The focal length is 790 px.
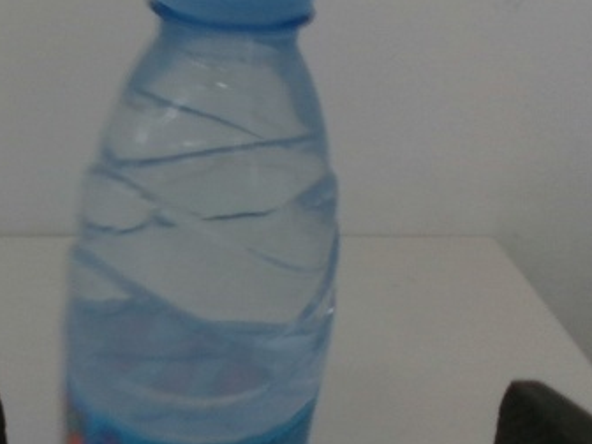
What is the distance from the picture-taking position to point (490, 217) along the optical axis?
0.41 metres

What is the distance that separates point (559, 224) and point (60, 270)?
0.814 feet

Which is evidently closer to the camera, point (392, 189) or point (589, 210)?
point (392, 189)

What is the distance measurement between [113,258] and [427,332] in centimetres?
19.3

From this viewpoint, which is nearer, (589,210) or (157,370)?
(157,370)

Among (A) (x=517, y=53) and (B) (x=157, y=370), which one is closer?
(B) (x=157, y=370)

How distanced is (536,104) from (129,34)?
0.613 feet

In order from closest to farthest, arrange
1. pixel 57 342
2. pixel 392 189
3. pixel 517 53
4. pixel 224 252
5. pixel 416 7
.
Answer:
1. pixel 224 252
2. pixel 57 342
3. pixel 416 7
4. pixel 517 53
5. pixel 392 189

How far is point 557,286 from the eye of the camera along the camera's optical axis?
1.448 ft

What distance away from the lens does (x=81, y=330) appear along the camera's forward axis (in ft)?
0.56

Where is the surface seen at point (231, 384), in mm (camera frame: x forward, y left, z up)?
(167, 13, -34)

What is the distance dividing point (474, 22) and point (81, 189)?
0.596 feet

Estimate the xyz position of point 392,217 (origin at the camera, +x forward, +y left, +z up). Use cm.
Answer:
(39.7, -4.6, 0.2)

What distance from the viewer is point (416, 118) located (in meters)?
0.37

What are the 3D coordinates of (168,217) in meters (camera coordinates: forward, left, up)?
(0.158, 0.025, 0.001)

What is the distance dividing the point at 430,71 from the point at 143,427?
9.38 inches

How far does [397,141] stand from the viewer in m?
0.37

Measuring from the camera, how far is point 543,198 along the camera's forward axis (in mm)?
408

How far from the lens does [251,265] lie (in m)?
0.16

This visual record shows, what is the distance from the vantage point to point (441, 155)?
0.38 meters

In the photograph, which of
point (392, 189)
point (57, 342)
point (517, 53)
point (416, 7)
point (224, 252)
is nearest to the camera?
point (224, 252)

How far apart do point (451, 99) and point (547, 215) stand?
0.09 meters

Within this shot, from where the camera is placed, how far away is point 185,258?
15.8 cm
